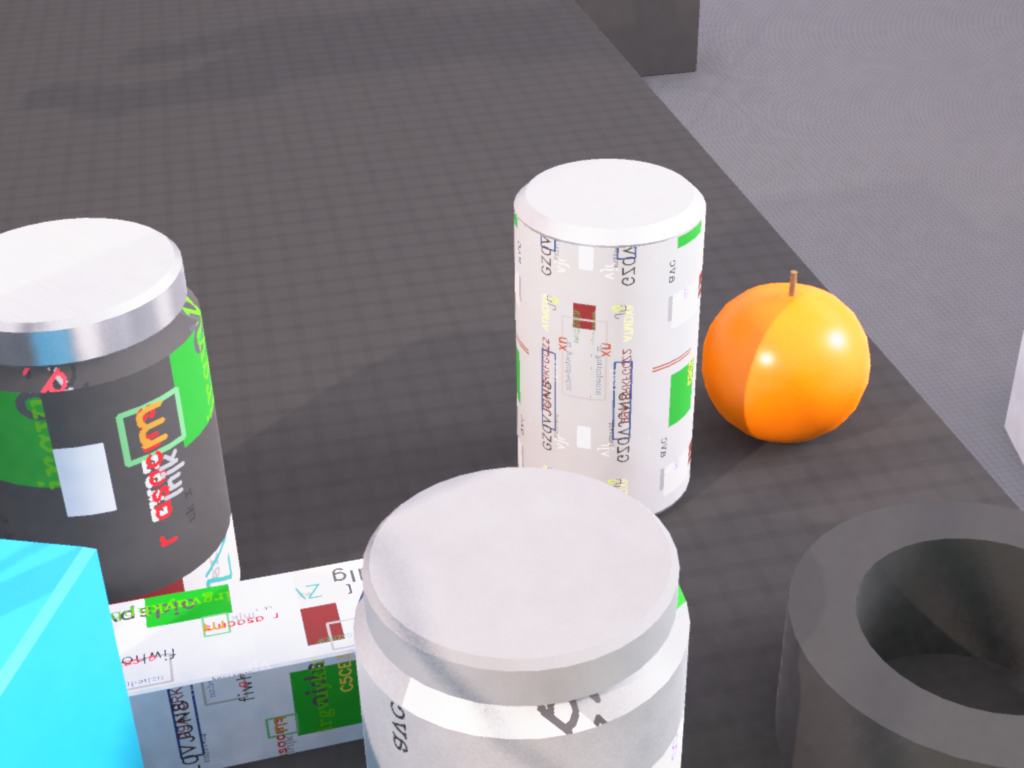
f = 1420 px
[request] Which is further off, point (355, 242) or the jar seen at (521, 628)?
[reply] point (355, 242)
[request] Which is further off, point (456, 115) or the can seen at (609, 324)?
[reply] point (456, 115)
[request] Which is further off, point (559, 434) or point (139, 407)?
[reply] point (559, 434)
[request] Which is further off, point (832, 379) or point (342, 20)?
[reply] point (342, 20)
